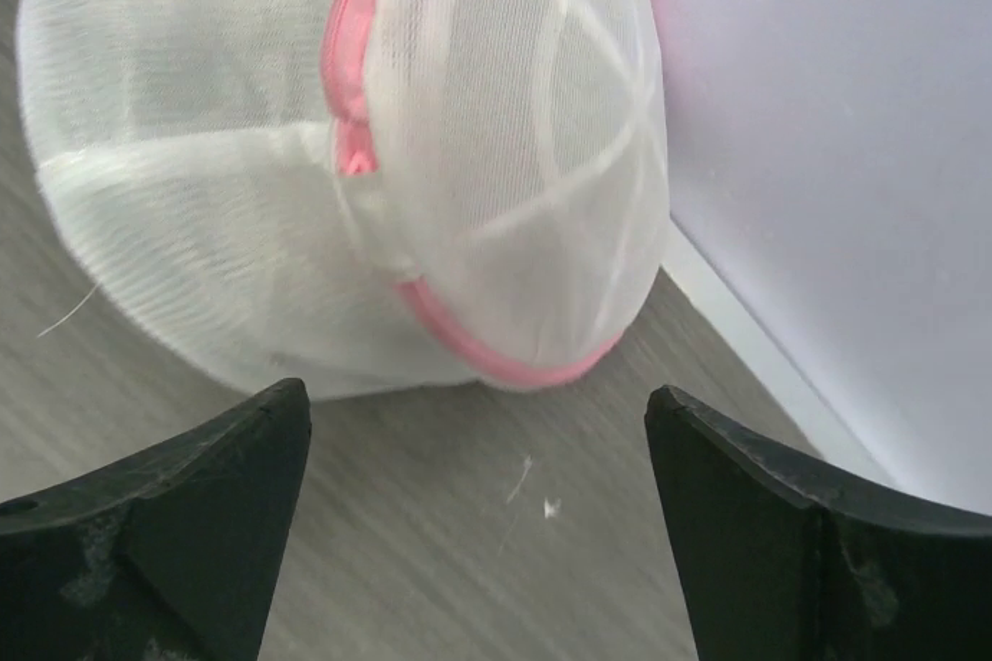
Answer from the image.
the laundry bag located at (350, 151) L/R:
Left
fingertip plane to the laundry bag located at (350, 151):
21 mm
